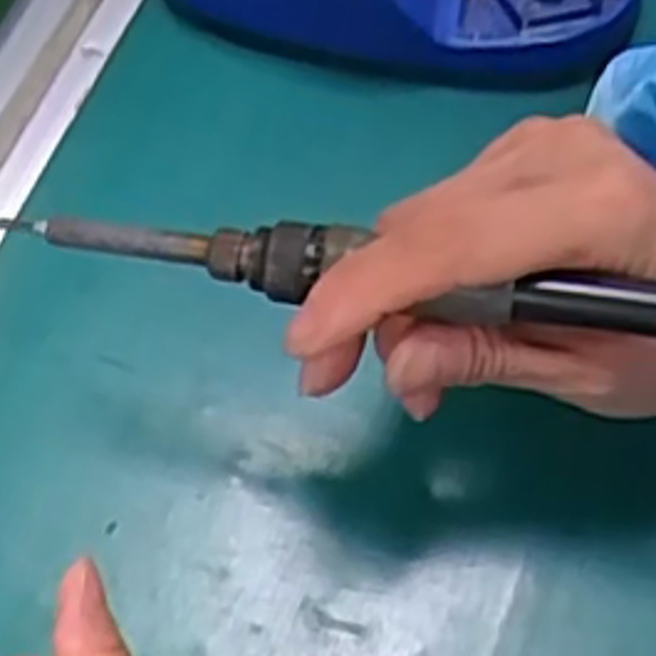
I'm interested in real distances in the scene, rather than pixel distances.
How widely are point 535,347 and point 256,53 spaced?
7.31 inches

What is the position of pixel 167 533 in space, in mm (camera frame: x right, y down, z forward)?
(-47, 60, 403)

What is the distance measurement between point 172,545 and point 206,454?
3.0 centimetres

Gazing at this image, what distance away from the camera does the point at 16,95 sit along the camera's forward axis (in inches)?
18.59

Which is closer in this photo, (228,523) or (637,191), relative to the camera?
(637,191)

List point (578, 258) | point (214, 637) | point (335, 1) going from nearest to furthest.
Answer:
point (578, 258) < point (214, 637) < point (335, 1)

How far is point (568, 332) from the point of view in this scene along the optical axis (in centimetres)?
32.7

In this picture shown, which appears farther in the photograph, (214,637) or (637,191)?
(214,637)

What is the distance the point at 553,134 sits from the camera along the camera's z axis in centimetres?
33.7

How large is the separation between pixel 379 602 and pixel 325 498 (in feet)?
0.120

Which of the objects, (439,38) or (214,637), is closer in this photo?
(214,637)

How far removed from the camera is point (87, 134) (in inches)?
18.39

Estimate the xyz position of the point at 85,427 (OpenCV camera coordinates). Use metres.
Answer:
(-0.074, 0.030, 0.420)

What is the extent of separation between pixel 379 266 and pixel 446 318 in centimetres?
2.7

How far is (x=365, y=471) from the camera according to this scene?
419 millimetres

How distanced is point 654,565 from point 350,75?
0.608 ft

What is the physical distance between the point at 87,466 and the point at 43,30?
163mm

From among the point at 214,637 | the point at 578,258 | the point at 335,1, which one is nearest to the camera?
the point at 578,258

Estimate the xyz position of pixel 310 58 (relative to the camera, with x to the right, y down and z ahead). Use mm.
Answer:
(-6, -89, 464)

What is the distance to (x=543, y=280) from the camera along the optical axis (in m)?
0.318

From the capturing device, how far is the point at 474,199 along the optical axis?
321 millimetres

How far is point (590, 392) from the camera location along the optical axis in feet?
1.109

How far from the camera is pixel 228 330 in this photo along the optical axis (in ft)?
1.375
